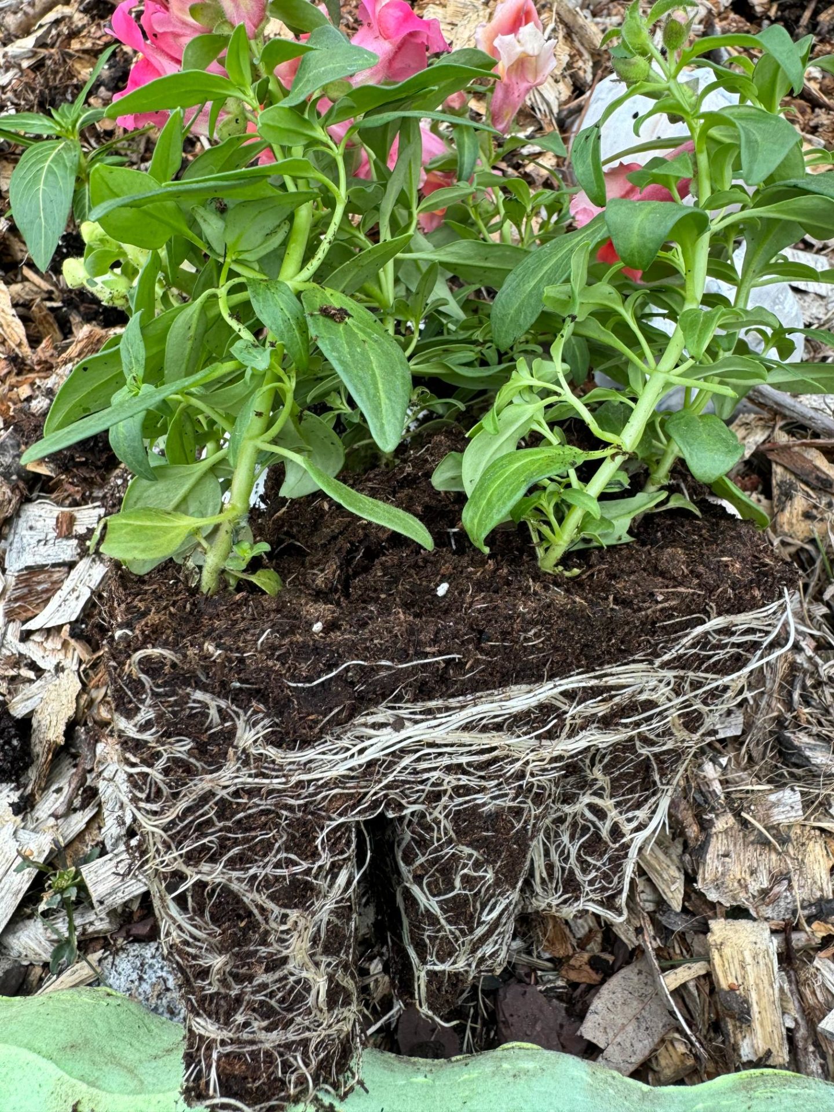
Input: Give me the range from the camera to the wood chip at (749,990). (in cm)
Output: Roughly 30 centimeters.
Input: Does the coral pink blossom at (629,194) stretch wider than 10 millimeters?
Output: Yes.
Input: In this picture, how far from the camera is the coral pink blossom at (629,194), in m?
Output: Roughly 0.27 meters.
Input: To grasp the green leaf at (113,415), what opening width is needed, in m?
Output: Roughly 0.01 meters.
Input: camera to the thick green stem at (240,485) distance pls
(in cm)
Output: Roughly 24 centimeters.
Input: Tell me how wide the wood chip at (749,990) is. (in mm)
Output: Roughly 14 millimeters.
